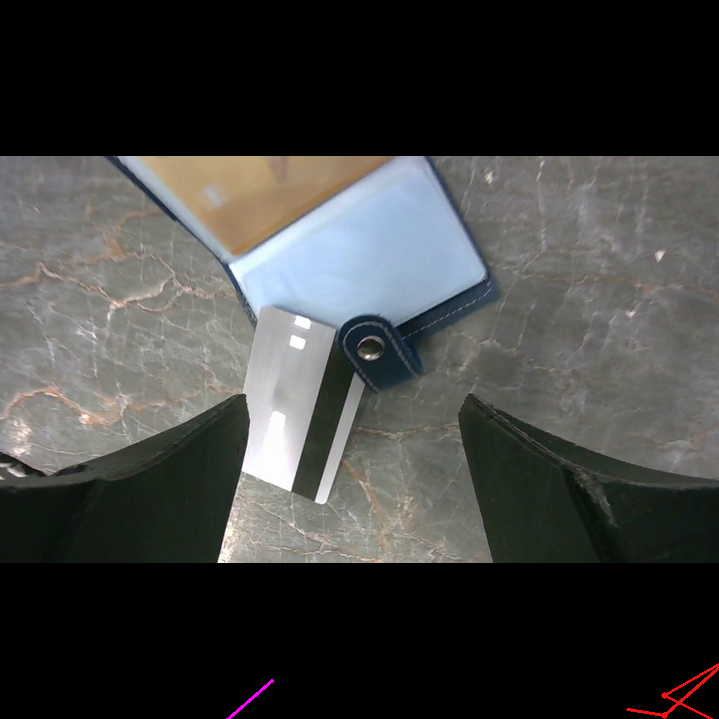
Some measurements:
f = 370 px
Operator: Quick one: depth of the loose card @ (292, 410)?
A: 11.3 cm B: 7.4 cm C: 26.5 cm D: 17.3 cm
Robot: D
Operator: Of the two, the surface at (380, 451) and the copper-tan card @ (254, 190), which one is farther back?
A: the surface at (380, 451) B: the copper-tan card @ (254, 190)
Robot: A
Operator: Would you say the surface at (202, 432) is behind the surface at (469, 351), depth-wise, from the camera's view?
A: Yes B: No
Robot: B
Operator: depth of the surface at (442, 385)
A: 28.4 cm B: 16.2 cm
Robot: B
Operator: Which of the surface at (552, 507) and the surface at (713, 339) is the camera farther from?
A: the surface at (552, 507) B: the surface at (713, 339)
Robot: B
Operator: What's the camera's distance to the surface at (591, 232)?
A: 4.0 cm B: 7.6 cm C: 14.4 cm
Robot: C
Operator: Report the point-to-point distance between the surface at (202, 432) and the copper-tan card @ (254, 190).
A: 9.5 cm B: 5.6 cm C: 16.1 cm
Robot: A
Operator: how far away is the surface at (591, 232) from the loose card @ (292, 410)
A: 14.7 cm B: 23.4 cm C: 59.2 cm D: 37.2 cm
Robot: A
